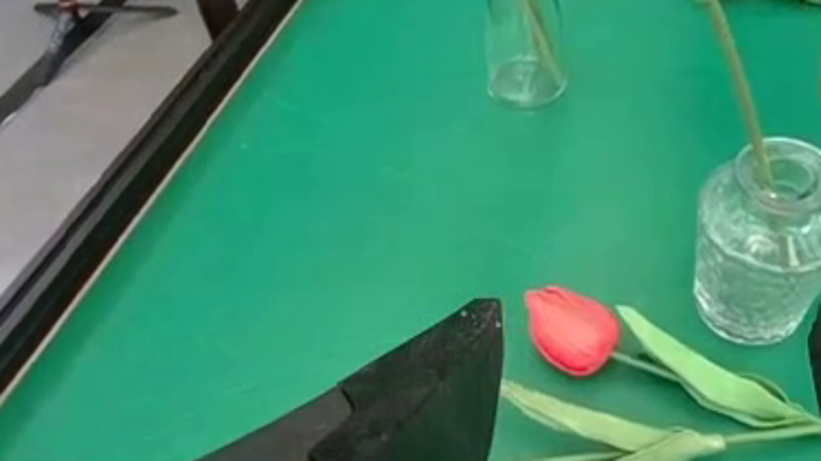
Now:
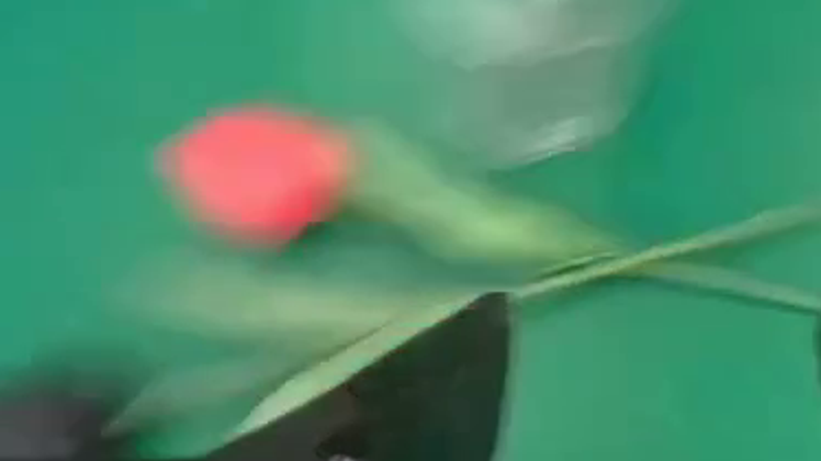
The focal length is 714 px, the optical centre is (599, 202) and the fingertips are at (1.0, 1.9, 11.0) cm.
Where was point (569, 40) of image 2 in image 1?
[804, 262]
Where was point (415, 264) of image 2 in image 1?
[665, 407]
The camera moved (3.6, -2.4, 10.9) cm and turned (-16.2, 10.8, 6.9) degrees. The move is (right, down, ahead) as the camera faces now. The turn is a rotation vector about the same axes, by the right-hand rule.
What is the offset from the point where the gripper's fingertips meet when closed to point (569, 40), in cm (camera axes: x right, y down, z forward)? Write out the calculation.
In image 1: (804, 262)
Lens distortion: small
Without the rotation = (804, 262) rotated by (16.2, -10.8, -6.9) degrees = (660, 43)
Disparity in x = 660 − 569 = 91 px
Pixels from centre = 660 − 599 = 61 px
Depth = (focal length × move right − pixels from centre × move ahead) ÷ disparity = (714 × 3.6 − 61 × 10.9) ÷ 91 = (2570.4 − 664.9) ÷ 91 = 1905.5 ÷ 91 = 20.9 cm
Right of the camera = (x − centre x) × depth ÷ focal length = (569 − 599) × 20.9 ÷ 714 = -0.9 cm
Down from the camera = (y − centre y) × depth ÷ focal length = (40 − 202) × 20.9 ÷ 714 = -4.7 cm
From the fingertips = (right, down, depth) − fingertips = (-0.9, -4.7, 20.9) − (1.0, 1.9, 11.0) = (-1.9, -6.6, 9.9) cm
Would closing now pinch that exact spot? no
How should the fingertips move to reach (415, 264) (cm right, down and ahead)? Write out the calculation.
In image 1: (665, 407)
Lens distortion: small
Without the rotation = (665, 407) rotated by (16.2, -10.8, -6.9) degrees = (541, 199)
Disparity in x = 541 − 415 = 126 px
Pixels from centre = 541 − 599 = -58 px
Depth = (focal length × move right − pixels from centre × move ahead) ÷ disparity = (714 × 3.6 − (-58) × 10.9) ÷ 126 = (2570.4 − (-632.2)) ÷ 126 = 3202.6 ÷ 126 = 25.4 cm
Right of the camera = (x − centre x) × depth ÷ focal length = (415 − 599) × 25.4 ÷ 714 = -6.5 cm
Down from the camera = (y − centre y) × depth ÷ focal length = (264 − 202) × 25.4 ÷ 714 = 2.2 cm
From the fingertips = (right, down, depth) − fingertips = (-6.5, 2.2, 25.4) − (1.0, 1.9, 11.0) = (-7.5, 0.3, 14.4) cm
Would closing now pinch that exact spot? no
